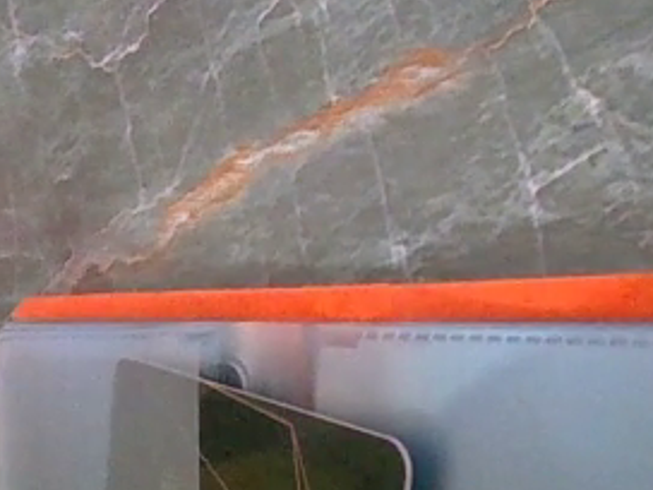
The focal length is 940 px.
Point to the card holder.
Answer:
(644,481)

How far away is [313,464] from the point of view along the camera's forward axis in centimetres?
10.4

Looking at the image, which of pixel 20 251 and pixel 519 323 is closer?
pixel 519 323

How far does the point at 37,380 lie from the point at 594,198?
92 millimetres

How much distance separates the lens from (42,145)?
162 mm

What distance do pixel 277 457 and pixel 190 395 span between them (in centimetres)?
1.8

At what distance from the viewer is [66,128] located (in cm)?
15.8

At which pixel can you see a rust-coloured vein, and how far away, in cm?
(306, 130), 12.5 cm

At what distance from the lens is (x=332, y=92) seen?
122 millimetres

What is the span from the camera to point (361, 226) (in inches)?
4.63

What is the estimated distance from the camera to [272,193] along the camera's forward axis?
0.419ft

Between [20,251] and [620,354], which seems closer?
[620,354]

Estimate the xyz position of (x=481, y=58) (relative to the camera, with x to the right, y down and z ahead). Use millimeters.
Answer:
(18, -21, 109)

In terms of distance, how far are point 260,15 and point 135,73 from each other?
0.086ft

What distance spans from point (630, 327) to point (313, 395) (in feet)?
0.13

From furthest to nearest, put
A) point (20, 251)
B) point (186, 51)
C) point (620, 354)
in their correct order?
point (20, 251) > point (186, 51) > point (620, 354)

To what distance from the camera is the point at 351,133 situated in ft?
0.39

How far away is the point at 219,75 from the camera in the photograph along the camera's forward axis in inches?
5.35

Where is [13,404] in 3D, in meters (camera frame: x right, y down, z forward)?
(-0.050, 0.026, 0.153)
